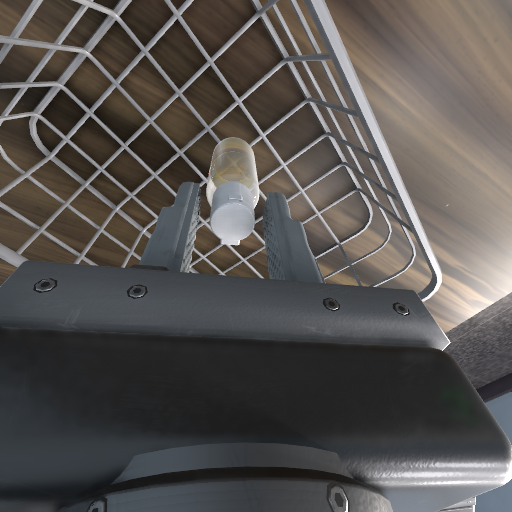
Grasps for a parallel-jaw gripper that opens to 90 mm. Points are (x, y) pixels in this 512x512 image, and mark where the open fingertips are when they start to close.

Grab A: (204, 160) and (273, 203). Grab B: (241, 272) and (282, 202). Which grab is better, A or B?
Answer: A

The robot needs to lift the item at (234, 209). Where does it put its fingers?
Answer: [[194, 194], [269, 196]]

